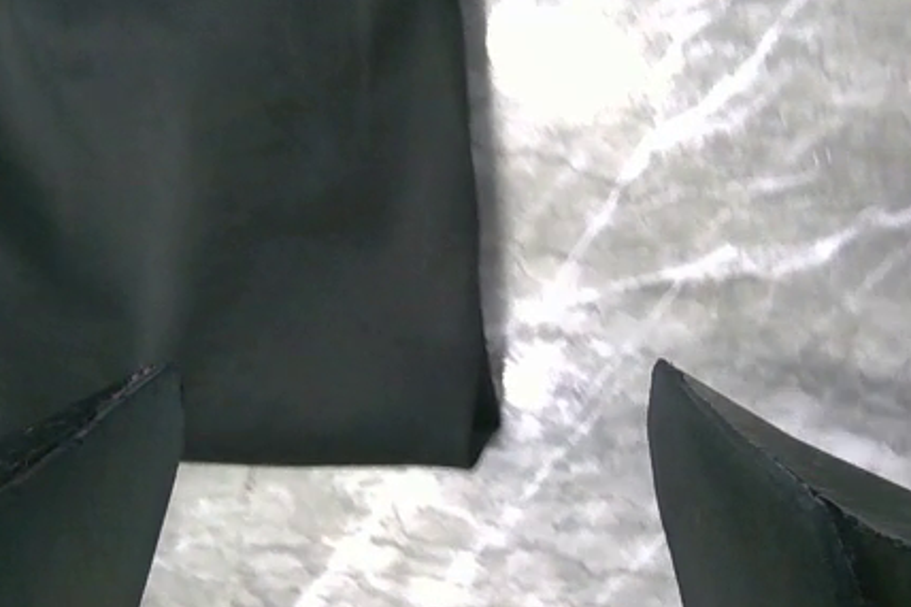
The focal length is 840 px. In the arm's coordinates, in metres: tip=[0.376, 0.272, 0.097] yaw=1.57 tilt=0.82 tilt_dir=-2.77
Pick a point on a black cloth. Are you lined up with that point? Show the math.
Black cloth: at (137, 22)
Spot straight below the gripper: (534, 315)
Gap right in the picture ≈ -0.110 m
Gap up in the picture ≈ 0.081 m
Picture right, in the arm's axes = (cos(yaw), sin(yaw)) = (cos(1.57), sin(1.57)) = (0.001, 1.000)
Picture up, in the arm's axes = (-sin(yaw), cos(yaw)) = (-1.000, 0.001)
Move = gap right × picture right + gap up × picture up = -0.110 × (0.001, 1.000) + 0.081 × (-1.000, 0.001) = (-0.081, -0.110) m
New position = tip + move = (0.376, 0.272) + (-0.081, -0.110) = (0.295, 0.162) m
Length of the move = √((-0.081)² + (-0.110)²) = 0.137 m
Lined up (within 0.02 m)? 0.137 ≥ 0.02, so no
